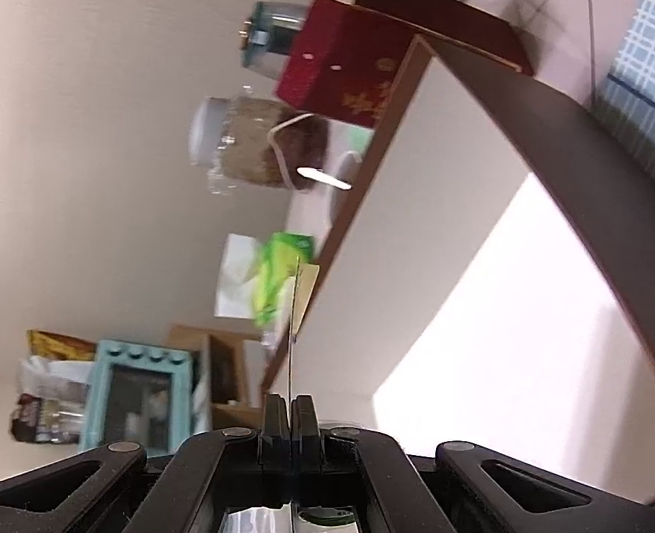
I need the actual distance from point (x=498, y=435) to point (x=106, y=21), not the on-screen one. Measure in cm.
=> That's roughly 114.0 cm.
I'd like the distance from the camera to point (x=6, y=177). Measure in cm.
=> Somewhere near 114.1 cm.
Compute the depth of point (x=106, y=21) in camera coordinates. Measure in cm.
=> 100.9 cm, roughly.
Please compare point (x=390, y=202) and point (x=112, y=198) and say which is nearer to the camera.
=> Point (x=390, y=202) sits closer.
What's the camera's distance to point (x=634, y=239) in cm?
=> 15.6 cm or so.
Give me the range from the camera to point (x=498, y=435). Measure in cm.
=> 31.5 cm from the camera.
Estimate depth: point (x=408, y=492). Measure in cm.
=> 7.3 cm from the camera.
